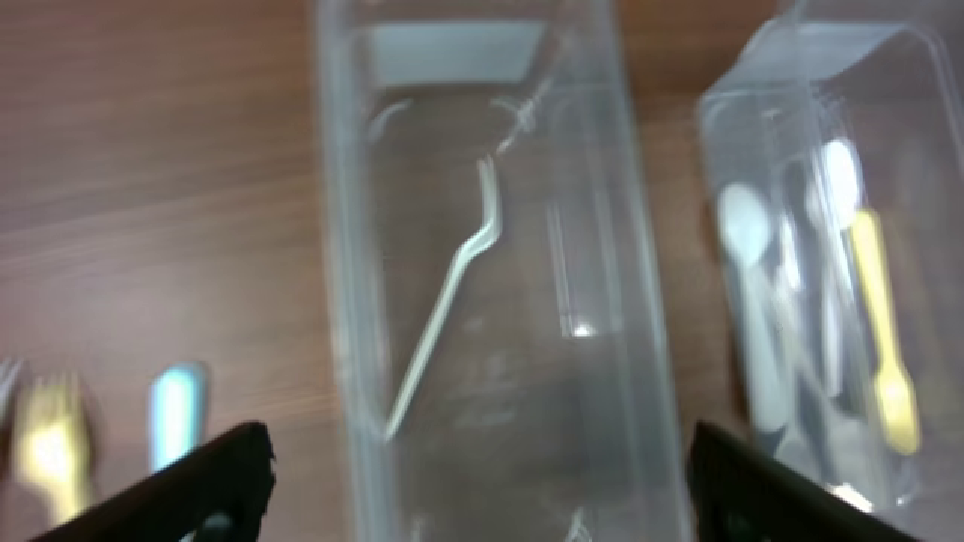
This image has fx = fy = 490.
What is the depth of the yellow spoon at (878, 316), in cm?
31.9
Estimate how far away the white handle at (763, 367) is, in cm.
30.9
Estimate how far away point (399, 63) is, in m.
0.277
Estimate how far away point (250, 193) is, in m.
0.286
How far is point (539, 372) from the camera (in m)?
0.294
